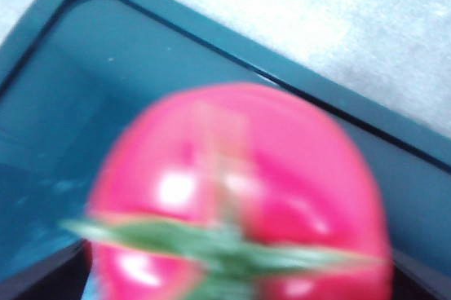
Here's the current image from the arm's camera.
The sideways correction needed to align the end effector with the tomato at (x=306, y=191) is 0.6 inches right.
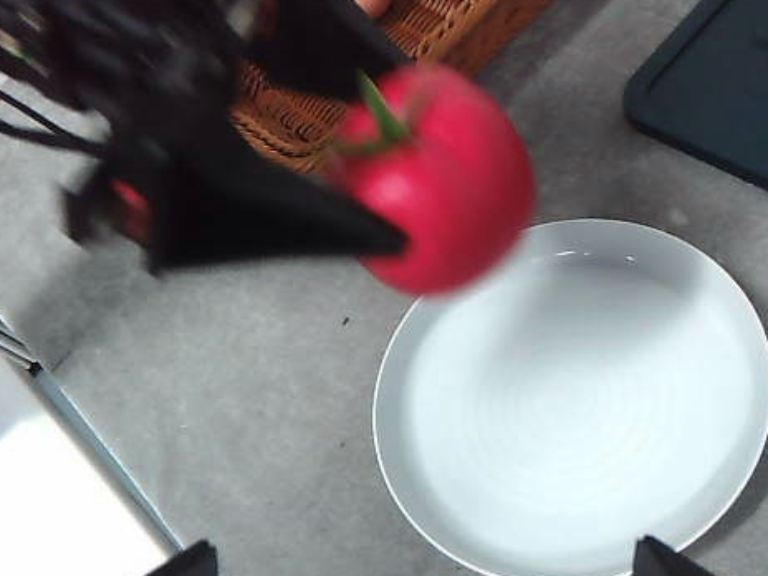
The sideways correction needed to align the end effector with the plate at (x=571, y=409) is 2.7 inches right.
